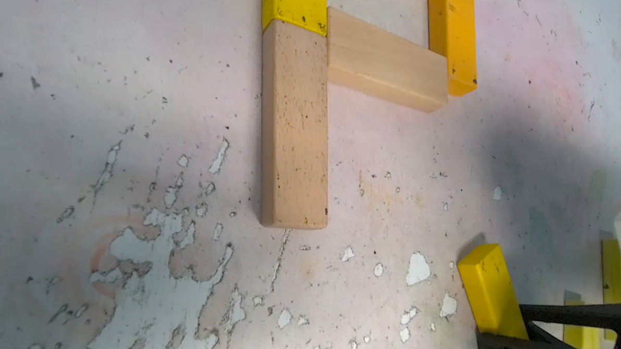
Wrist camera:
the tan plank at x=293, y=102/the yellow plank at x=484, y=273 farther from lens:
the yellow plank
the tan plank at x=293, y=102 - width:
0.03 m
